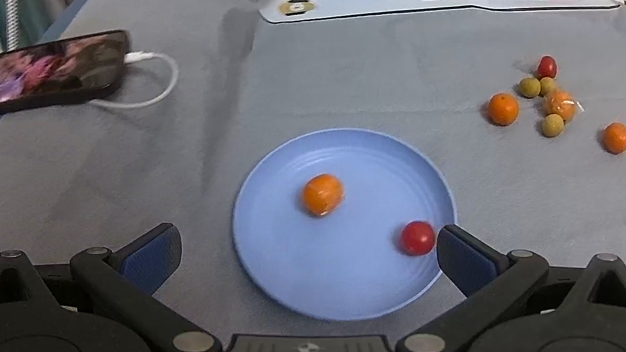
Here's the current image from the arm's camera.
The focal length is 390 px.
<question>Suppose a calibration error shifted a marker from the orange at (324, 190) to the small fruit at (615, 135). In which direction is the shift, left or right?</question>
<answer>right</answer>
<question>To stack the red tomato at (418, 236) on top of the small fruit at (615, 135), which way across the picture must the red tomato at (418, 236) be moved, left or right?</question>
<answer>right</answer>
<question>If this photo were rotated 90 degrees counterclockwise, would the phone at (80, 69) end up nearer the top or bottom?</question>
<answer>bottom</answer>
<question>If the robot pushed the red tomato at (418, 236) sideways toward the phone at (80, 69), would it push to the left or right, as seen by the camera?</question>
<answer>left</answer>
